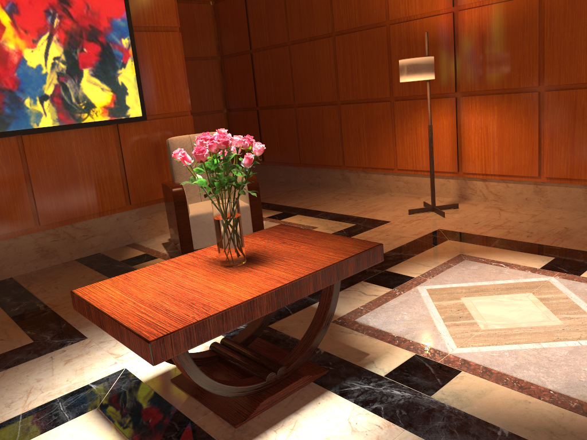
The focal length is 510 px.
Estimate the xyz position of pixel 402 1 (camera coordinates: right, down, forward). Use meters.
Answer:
(1.12, -2.04, 5.23)

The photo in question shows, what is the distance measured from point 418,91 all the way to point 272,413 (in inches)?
161

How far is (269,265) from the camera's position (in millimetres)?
2182

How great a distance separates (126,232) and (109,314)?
3071 millimetres

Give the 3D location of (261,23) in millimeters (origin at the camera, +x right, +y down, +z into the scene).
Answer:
(-433, -2395, 6912)

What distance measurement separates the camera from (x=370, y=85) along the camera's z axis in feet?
18.9

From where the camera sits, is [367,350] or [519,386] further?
[367,350]

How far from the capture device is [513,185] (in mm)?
4818

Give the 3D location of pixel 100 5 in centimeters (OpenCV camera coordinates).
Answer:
(-164, -165, 432)

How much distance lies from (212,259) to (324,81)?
14.3ft

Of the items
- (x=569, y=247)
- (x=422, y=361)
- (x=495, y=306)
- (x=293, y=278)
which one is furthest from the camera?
(x=569, y=247)

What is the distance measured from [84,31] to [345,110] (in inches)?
120

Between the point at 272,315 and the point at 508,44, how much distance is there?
343 centimetres

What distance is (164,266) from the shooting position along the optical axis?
2.32 metres

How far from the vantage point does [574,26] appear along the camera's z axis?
412cm

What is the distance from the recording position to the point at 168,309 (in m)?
1.82

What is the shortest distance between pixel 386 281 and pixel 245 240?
44.7 inches

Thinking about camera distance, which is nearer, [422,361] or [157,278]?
[157,278]

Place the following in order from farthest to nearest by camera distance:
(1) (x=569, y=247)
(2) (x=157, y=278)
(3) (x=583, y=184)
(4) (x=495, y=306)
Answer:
(3) (x=583, y=184) > (1) (x=569, y=247) > (4) (x=495, y=306) > (2) (x=157, y=278)

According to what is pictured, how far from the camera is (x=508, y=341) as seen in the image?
2405 millimetres

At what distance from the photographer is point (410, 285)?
10.5 ft

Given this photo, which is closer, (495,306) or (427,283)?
(495,306)

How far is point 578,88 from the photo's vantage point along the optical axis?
13.8 feet
